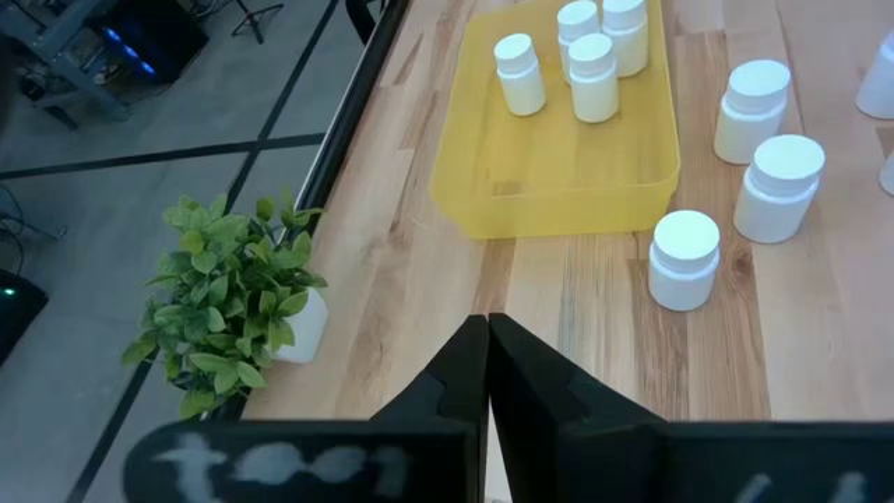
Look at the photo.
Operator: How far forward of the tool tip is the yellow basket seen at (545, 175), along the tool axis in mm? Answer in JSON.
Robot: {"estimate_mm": 324}
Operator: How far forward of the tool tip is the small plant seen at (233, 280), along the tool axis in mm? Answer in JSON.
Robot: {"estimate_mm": 202}
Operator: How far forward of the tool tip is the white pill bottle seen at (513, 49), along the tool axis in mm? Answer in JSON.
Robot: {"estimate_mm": 360}
